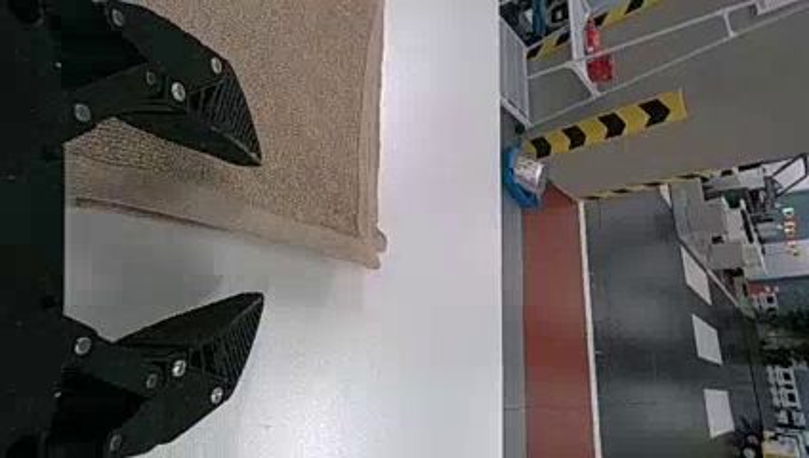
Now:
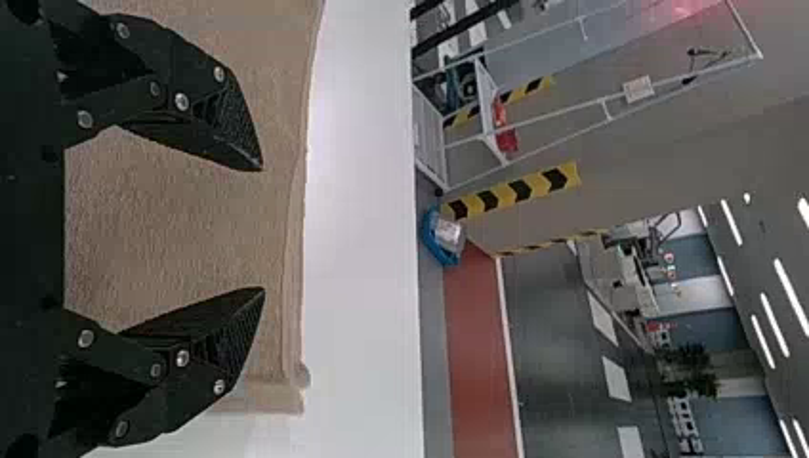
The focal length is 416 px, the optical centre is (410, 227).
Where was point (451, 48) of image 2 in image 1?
out of view
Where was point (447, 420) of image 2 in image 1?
[520, 360]
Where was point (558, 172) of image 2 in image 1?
[658, 103]
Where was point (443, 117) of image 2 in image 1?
[527, 47]
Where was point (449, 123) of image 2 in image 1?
[533, 53]
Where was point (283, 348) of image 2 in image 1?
[357, 206]
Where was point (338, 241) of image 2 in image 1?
[416, 119]
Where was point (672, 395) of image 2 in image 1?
[773, 364]
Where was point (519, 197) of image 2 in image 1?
[611, 133]
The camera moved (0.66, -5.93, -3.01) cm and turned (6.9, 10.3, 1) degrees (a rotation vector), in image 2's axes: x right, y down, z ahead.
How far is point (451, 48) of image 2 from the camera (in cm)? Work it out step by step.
Same point in image 1: out of view, so can't triangulate
Depth by eye: about 338.4 cm
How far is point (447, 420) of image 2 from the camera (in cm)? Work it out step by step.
Same point in image 1: (520, 360)
Lens distortion: small
With the camera's turn undone = (520, 360) rotated by (-6.9, -10.3, -1) degrees = (449, 411)
Shift in y = 411 - 420 = -9 px, too small to triangulate
Depth by eye: about 197.8 cm
